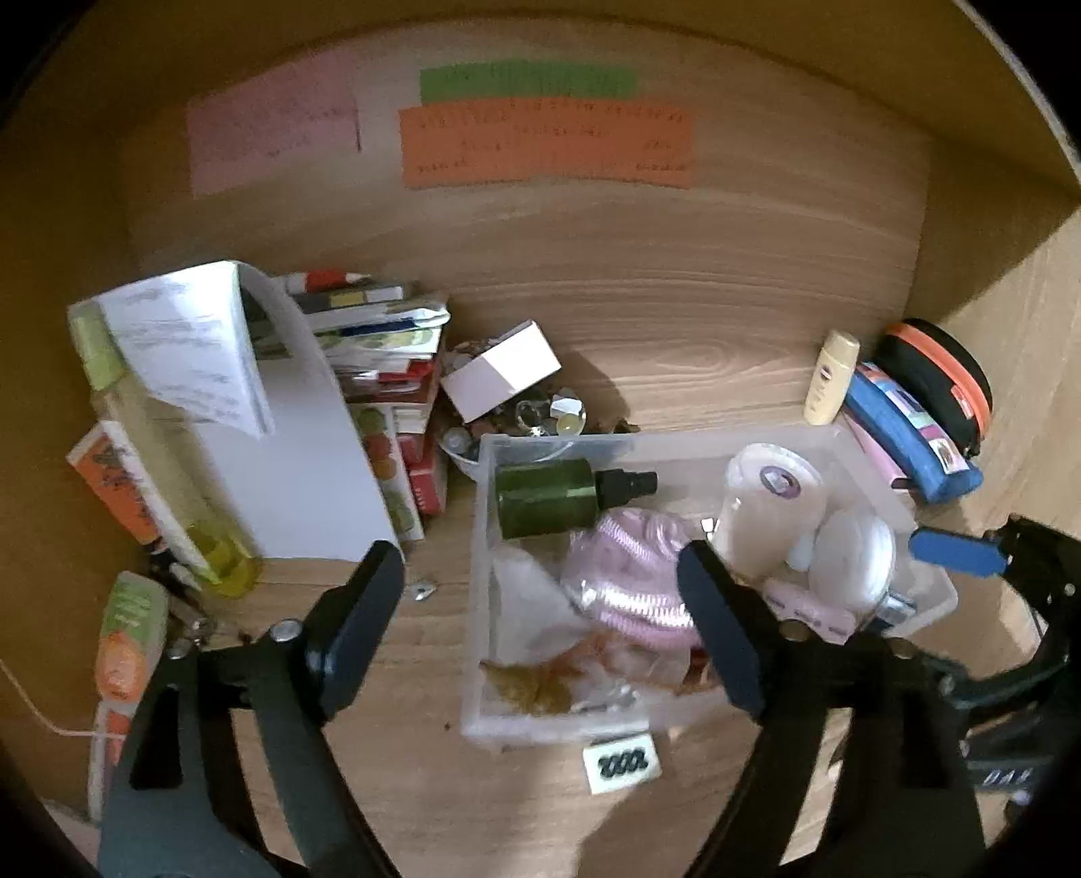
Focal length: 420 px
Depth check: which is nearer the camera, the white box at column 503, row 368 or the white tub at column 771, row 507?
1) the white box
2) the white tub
2)

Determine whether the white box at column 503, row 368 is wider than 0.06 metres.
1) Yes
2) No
2)

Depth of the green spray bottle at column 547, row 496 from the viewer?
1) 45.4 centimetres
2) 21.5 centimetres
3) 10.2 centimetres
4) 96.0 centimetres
2)

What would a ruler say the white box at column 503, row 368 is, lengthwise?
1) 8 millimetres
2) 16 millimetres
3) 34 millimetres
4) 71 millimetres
4)

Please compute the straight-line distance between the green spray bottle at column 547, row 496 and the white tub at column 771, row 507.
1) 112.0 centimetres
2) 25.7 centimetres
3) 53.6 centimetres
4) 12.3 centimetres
4)

